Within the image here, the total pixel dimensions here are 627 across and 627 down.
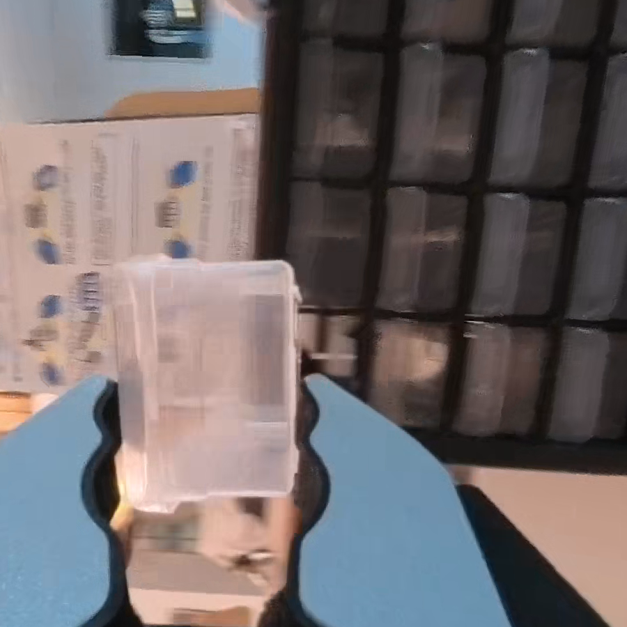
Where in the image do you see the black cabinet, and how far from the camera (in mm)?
(511, 160), 297 mm

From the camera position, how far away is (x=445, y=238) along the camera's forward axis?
0.980 feet

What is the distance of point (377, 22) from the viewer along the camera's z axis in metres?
0.293

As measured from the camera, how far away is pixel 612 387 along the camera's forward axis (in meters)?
0.309

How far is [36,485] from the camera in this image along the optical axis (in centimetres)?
8.1

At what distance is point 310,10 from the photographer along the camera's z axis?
0.926 feet

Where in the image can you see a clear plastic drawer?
(207, 377)

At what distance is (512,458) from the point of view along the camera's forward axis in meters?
0.291

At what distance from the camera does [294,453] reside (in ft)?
0.419

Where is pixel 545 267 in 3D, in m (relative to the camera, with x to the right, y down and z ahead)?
(0.107, -0.015, 0.306)

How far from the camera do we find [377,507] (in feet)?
0.283
